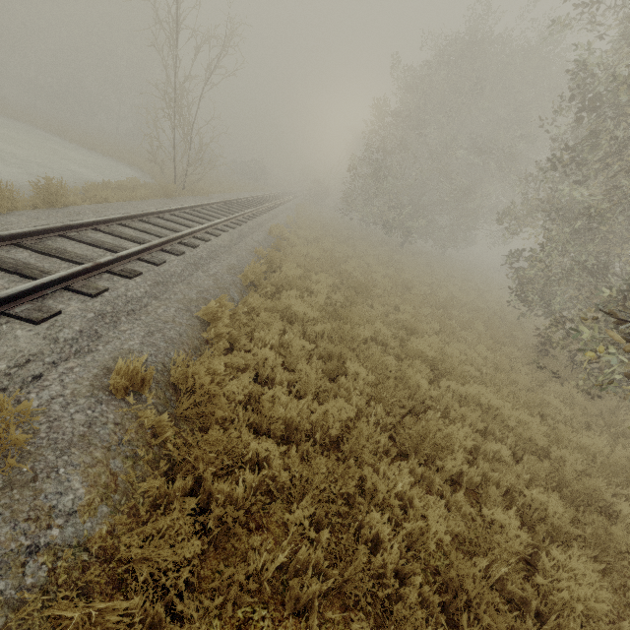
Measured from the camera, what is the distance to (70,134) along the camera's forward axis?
27.1 meters

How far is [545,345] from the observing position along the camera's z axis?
33.7ft

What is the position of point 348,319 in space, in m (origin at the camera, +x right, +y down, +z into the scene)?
(0.81, 0.11, 7.55)

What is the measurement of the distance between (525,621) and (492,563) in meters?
0.52

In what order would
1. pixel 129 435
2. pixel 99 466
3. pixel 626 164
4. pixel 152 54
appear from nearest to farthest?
pixel 99 466 < pixel 129 435 < pixel 626 164 < pixel 152 54

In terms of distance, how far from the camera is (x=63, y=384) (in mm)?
3354

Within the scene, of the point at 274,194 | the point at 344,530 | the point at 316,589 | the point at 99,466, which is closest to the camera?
the point at 316,589

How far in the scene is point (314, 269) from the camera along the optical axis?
39.1 ft

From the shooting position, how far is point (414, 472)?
440cm

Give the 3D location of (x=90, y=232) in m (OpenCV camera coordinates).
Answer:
(-5.07, -1.85, 7.11)

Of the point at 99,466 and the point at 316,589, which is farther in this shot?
the point at 99,466

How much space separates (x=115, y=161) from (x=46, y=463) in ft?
91.4

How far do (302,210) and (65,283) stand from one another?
2451cm

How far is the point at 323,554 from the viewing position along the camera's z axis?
2.79 m

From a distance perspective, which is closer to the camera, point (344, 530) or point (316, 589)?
point (316, 589)

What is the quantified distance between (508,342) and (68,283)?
12689 mm

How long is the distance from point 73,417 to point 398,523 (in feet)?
12.0

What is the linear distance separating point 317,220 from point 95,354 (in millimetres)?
22671

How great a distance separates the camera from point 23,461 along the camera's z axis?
2.55 meters

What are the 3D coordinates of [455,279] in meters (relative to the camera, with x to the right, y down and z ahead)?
(8.78, -2.25, 19.72)

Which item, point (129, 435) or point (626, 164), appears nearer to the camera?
point (129, 435)

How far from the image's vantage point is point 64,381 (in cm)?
339
